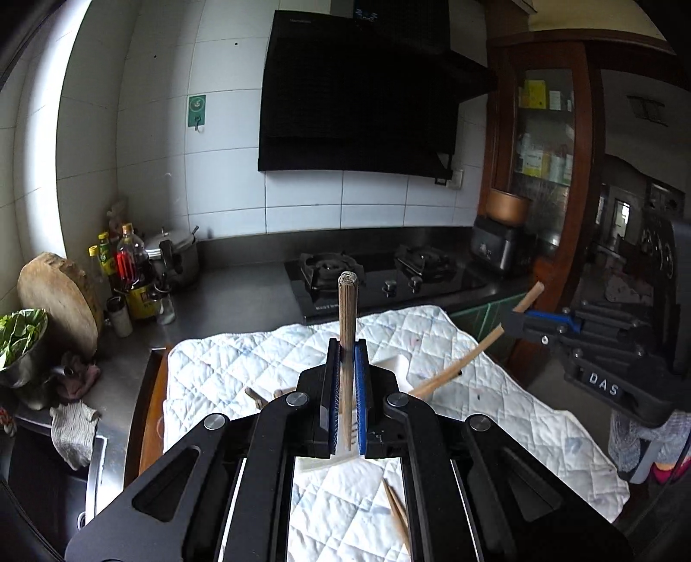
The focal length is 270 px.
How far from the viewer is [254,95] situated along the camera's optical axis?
799 millimetres

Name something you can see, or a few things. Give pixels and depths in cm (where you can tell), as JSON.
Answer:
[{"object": "round wooden chopping block", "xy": [61, 303]}, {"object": "counter", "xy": [242, 294], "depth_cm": 82.6}]

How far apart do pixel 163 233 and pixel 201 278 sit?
0.228 m

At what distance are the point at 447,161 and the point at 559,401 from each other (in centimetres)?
158.5

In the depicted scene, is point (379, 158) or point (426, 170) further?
point (426, 170)

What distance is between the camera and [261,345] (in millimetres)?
579

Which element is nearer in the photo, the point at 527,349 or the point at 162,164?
the point at 162,164

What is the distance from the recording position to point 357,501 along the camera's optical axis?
27.7cm

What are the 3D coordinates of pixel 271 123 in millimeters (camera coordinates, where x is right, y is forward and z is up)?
(-273, 805, 553)

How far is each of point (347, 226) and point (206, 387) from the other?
907 millimetres

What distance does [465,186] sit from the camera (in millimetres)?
1309

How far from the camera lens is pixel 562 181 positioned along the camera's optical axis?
0.909 meters

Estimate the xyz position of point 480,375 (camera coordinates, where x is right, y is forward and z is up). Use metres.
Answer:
(0.293, 0.515, -0.213)

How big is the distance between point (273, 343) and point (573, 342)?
22.64 inches

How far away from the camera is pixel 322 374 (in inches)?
3.77

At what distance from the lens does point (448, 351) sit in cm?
59.1

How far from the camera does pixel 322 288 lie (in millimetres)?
891

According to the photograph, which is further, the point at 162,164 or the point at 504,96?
the point at 504,96
